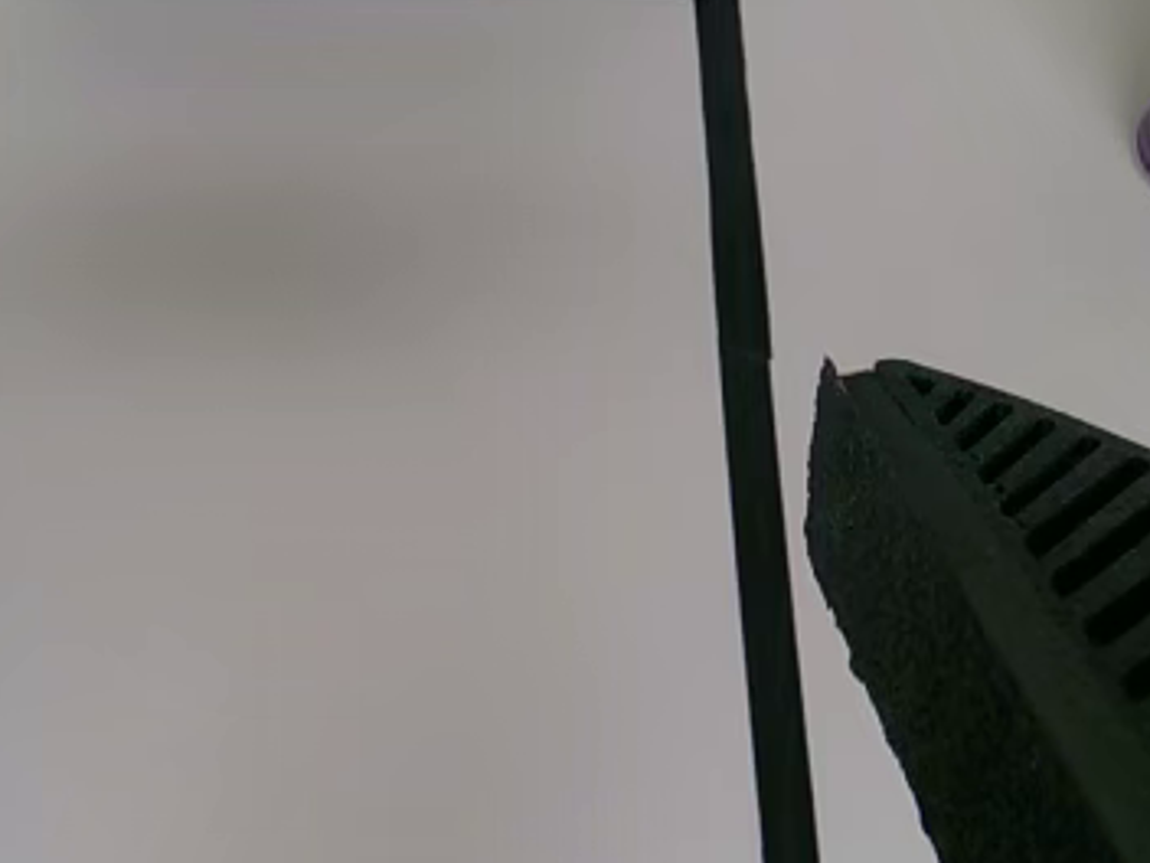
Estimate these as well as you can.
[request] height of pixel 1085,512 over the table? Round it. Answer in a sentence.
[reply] Its height is 14 inches.
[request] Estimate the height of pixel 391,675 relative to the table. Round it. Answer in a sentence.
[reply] It's 0 inches up.
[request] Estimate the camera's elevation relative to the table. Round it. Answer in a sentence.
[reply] It's 17 inches up.
